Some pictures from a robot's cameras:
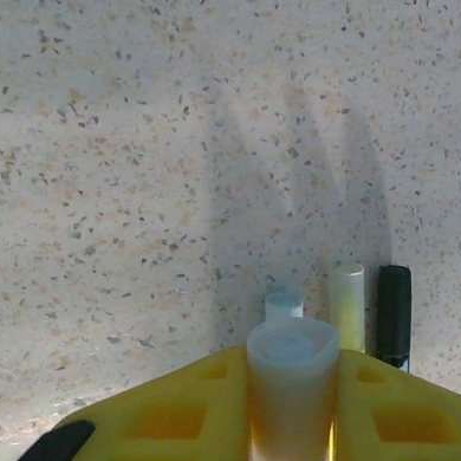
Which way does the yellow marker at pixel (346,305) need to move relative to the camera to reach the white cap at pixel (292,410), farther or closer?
closer

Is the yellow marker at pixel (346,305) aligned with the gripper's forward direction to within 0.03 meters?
no

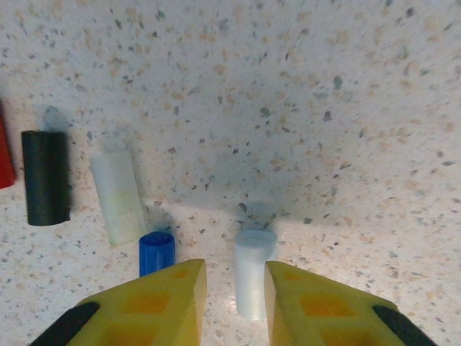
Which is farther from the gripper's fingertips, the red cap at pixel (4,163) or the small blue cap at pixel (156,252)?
the red cap

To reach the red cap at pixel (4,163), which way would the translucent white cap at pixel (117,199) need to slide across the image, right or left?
left

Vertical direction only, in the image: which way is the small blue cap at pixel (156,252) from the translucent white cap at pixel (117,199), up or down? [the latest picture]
down

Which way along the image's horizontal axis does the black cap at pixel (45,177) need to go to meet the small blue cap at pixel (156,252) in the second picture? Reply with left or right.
right

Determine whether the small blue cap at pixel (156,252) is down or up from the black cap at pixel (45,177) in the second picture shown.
down

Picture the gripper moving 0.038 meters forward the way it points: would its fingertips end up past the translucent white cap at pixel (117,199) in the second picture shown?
yes

